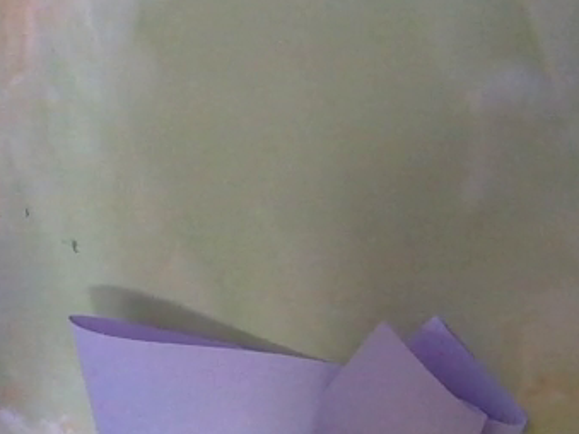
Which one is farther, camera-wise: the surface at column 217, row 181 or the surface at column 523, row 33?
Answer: surface at column 217, row 181
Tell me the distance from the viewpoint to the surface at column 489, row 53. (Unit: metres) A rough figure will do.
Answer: 0.06
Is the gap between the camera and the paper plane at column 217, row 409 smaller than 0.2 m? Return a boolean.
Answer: true
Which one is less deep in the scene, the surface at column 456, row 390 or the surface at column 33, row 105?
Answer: surface at column 456, row 390
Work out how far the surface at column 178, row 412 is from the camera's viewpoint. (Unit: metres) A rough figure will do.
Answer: 0.11
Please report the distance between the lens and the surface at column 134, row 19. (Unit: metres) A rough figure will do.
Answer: 0.10
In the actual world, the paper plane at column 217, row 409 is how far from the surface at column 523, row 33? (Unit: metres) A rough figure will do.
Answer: 0.07
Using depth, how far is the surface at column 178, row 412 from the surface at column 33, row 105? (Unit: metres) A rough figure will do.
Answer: 0.06
